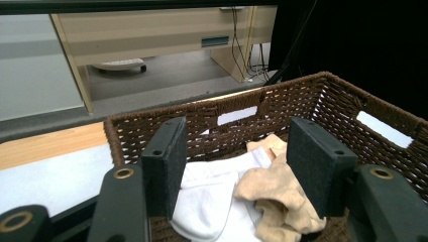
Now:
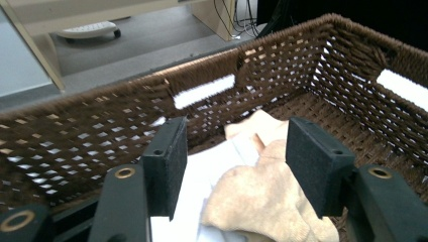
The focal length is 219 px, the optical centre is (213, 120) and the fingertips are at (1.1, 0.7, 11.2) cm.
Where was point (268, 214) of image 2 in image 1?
[279, 191]
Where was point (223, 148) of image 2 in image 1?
[245, 157]
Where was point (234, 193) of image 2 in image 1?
[256, 180]
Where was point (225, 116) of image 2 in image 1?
[248, 135]
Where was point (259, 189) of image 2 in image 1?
[272, 179]
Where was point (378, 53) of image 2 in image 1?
[356, 100]
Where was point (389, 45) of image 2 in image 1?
[362, 95]
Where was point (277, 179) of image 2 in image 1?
[284, 175]
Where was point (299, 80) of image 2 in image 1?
[302, 115]
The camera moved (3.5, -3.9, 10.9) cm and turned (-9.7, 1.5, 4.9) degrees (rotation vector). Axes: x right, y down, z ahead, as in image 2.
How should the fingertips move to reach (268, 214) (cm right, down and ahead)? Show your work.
Same point in image 1: (279, 191)
Lens distortion: small
With the camera's turn undone = (279, 191) rotated by (9.7, -1.5, -4.9) degrees = (275, 146)
Shift in y = 146 − 214 = -68 px
Pixels from centre = 146 − 120 = 26 px
Depth = (focal length × move down − pixels from centre × move ahead) ÷ shift = (219 × (-3.9) − 26 × 10.9) ÷ (-68) = (-854.1 − 283.4) ÷ (-68) = -1137.5 ÷ (-68) = 16.7 cm
Right of the camera = (x − centre x) × depth ÷ focal length = (268 − 213) × 16.7 ÷ 219 = 4.2 cm
Down from the camera = (y − centre y) × depth ÷ focal length = (214 − 120) × 16.7 ÷ 219 = 7.2 cm
From the fingertips = (right, down, depth) − fingertips = (4.2, 7.2, 16.7) − (1.1, 0.7, 11.2) = (3.1, 6.5, 5.5) cm
Would closing now pinch that exact spot? no
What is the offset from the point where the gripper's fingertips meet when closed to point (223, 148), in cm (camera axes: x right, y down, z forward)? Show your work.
Same point in image 1: (245, 157)
Lens distortion: small
With the camera's turn undone = (245, 157) rotated by (9.7, -1.5, -4.9) degrees = (240, 117)
Shift in y = 117 − 148 = -31 px
Pixels from centre = 117 − 120 = -3 px
Depth = (focal length × move down − pixels from centre × move ahead) ÷ shift = (219 × (-3.9) − (-3) × 10.9) ÷ (-31) = (-854.1 − (-32.7)) ÷ (-31) = -821.4 ÷ (-31) = 26.5 cm
Right of the camera = (x − centre x) × depth ÷ focal length = (223 − 213) × 26.5 ÷ 219 = 1.2 cm
Down from the camera = (y − centre y) × depth ÷ focal length = (148 − 120) × 26.5 ÷ 219 = 3.4 cm
From the fingertips = (right, down, depth) − fingertips = (1.2, 3.4, 26.5) − (1.1, 0.7, 11.2) = (0.1, 2.7, 15.3) cm
Would closing now pinch that exact spot? no
